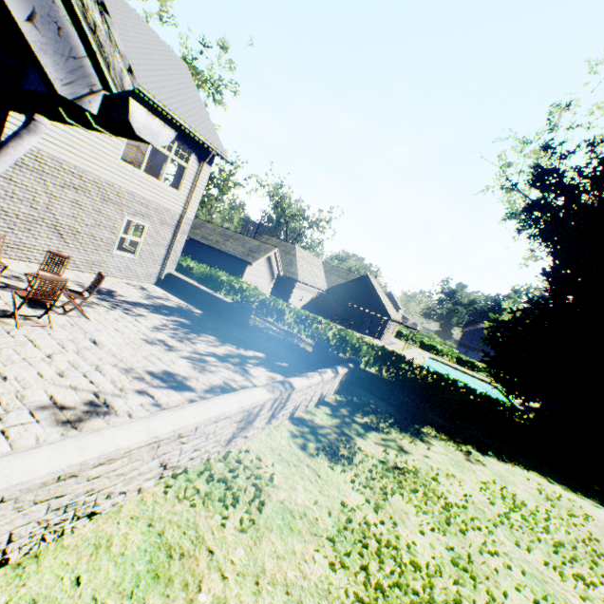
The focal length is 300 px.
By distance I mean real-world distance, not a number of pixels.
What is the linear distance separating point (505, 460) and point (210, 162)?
56.8 ft

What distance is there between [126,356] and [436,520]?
6.58m

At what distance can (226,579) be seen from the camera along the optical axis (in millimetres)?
2845

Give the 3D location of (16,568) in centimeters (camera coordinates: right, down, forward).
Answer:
(-223, 209, 237)

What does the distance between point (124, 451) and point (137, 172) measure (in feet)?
39.2

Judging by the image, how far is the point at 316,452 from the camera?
18.6ft

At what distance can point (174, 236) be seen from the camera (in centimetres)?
1428

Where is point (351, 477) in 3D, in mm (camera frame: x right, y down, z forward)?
(883, 3106, 5367)

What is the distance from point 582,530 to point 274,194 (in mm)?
65146

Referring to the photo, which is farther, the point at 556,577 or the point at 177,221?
the point at 177,221

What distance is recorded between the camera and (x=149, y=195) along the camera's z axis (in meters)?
12.6

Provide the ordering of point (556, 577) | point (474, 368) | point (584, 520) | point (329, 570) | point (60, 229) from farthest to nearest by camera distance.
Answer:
point (474, 368)
point (60, 229)
point (584, 520)
point (556, 577)
point (329, 570)

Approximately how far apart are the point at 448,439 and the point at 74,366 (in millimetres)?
10204

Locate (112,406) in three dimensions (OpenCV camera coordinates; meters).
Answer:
(-2.88, 1.60, 4.62)

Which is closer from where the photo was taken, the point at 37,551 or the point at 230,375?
the point at 37,551

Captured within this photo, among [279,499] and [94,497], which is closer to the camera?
[94,497]

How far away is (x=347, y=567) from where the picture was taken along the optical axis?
11.5 ft

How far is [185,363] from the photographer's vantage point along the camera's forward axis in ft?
23.6

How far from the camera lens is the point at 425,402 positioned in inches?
681

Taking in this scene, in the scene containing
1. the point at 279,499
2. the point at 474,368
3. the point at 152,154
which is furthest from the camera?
the point at 474,368

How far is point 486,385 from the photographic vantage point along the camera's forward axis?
44697 mm

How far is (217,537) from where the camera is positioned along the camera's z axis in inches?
127

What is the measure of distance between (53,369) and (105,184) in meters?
8.71
